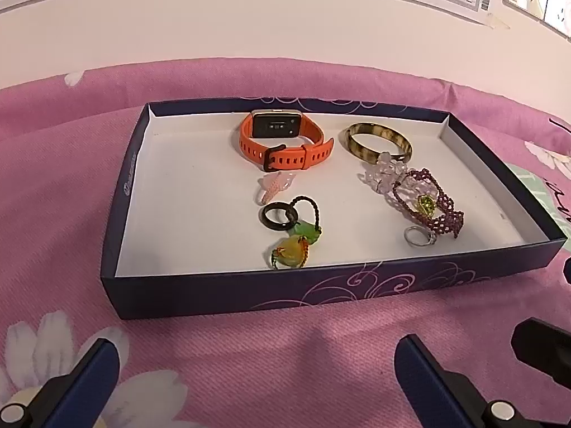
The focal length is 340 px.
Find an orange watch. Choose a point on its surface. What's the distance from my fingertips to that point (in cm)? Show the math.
Where the fingertips would meet: at (255, 333), depth ≈ 13.1 cm
Orange watch: at (263, 124), depth ≈ 26.7 cm
Forward = object depth − fingertip depth = 26.7 − 13.1 = 13.6 cm
Right of the fingertips ≈ 0.6 cm
Down from the fingertips ≈ -13.2 cm
Straight-line distance = √(forward² + right² + down²) = √(13.6² + 0.6² + (-13.2)²) = 19.0 cm
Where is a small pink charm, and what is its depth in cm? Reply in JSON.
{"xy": [275, 181], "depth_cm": 22.6}
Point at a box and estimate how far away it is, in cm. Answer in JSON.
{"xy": [185, 242], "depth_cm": 19.1}
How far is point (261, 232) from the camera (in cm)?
20.0
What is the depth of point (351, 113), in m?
0.289
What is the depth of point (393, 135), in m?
0.291
